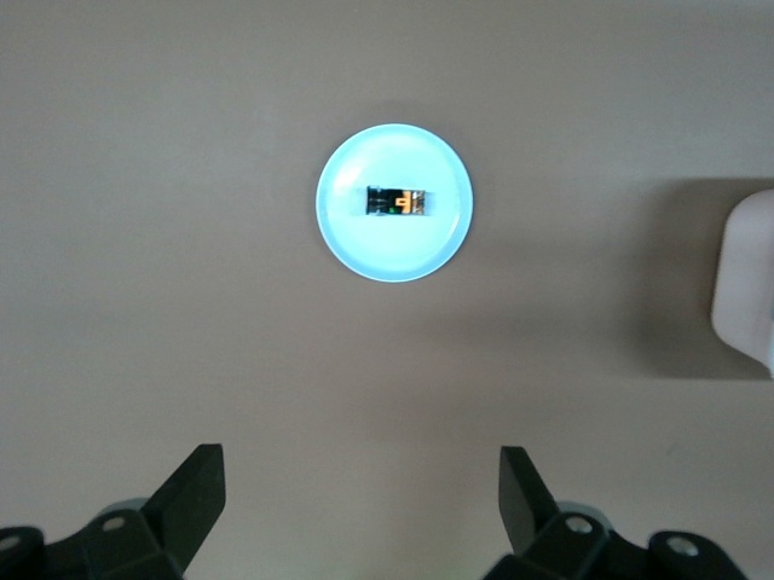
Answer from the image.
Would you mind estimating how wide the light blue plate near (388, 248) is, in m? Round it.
around 0.19 m
